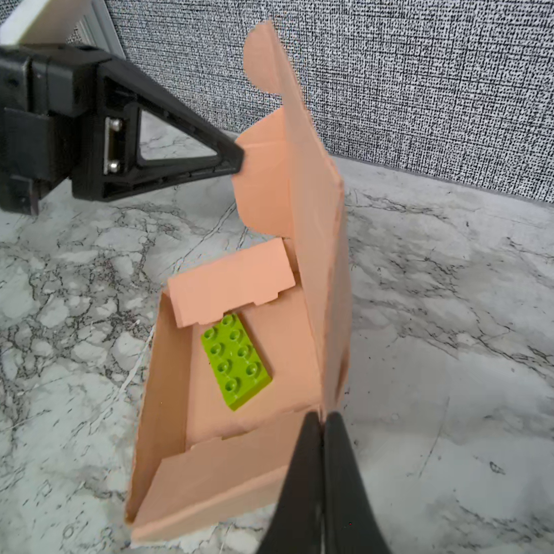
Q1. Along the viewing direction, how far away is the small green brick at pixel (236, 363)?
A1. The depth is 231 millimeters.

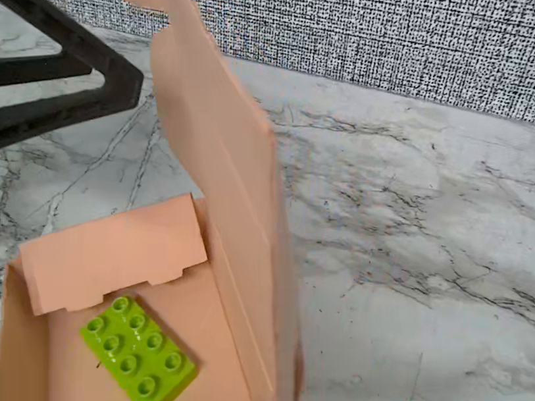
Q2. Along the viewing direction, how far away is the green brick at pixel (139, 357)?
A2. The depth is 228 millimeters.

